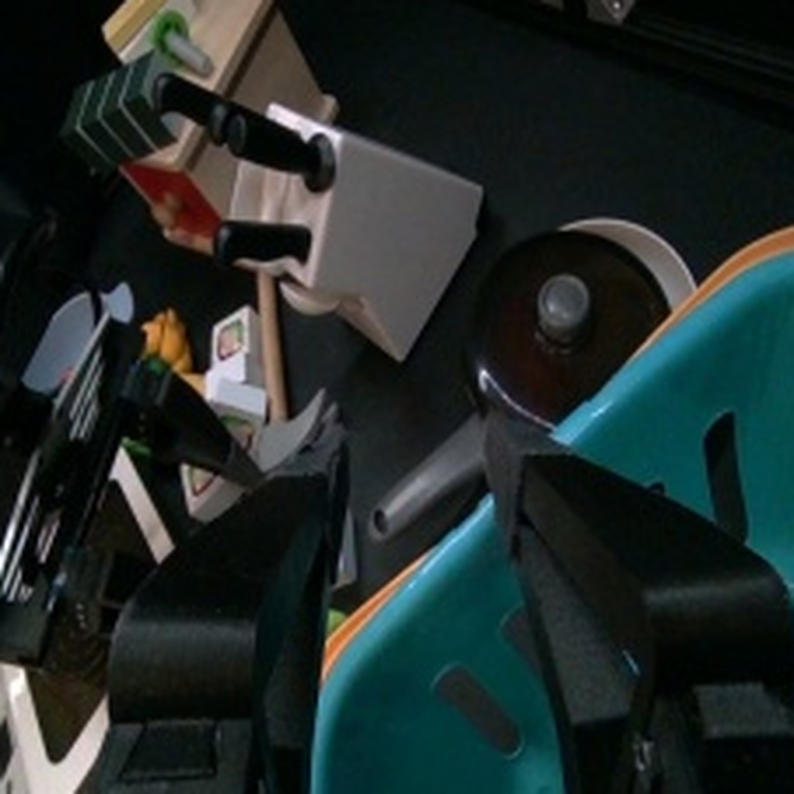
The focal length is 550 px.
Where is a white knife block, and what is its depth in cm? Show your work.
Position in the image: (393, 229)
Edge pixels: (239, 174), (449, 278)
Span in pixels = √((449 − 239)² + (278 − 174)²) = 234 px
Real span ≈ 15.6 cm
Depth = focal length × real span / span in pixels = 550 × 15.6 / 234 = 36.7 cm
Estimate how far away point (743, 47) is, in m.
0.360
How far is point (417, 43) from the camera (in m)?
0.555
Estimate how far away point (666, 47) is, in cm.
39.7
